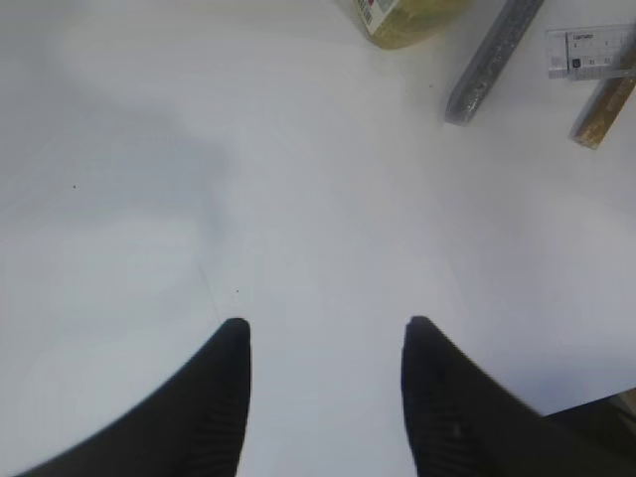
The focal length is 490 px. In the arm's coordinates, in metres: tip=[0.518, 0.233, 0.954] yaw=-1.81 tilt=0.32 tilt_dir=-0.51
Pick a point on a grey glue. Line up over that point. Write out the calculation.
Grey glue: pixel (497, 60)
Going straight down, the gripper lands at: (297, 254)
Error right in the image ≈ 0.121 m
Error up in the image ≈ 0.120 m
Image right, in the arm's axes = (cos(yaw), sin(yaw)) = (cos(-1.81), sin(-1.81)) = (-0.237, -0.972)
Image up, in the arm's axes = (-sin(yaw), cos(yaw)) = (0.972, -0.237)
Move = error right × image right + error up × image up = 0.121 × (-0.237, -0.972) + 0.120 × (0.972, -0.237) = (0.088, -0.146) m
Goal = tip + move = (0.518, 0.233) + (0.088, -0.146) = (0.606, 0.087) m
Distance to move = √(0.088² + (-0.146)²) = 0.170 m
Lined up already (within 0.02 m)? 0.170 ≥ 0.02, so no
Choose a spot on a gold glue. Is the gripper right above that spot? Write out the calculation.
Gold glue: pixel (607, 108)
Going straight down, the gripper lands at: (297, 254)
Error right in the image ≈ 0.194 m
Error up in the image ≈ 0.093 m
Image right, in the arm's axes = (cos(yaw), sin(yaw)) = (cos(-1.81), sin(-1.81)) = (-0.237, -0.972)
Image up, in the arm's axes = (-sin(yaw), cos(yaw)) = (0.972, -0.237)
Move = error right × image right + error up × image up = 0.194 × (-0.237, -0.972) + 0.093 × (0.972, -0.237) = (0.044, -0.211) m
Goal = tip + move = (0.518, 0.233) + (0.044, -0.211) = (0.562, 0.022) m
Distance to move = √(0.044² + (-0.211)²) = 0.216 m
Lined up (within 0.02 m)? 0.216 ≥ 0.02, so no
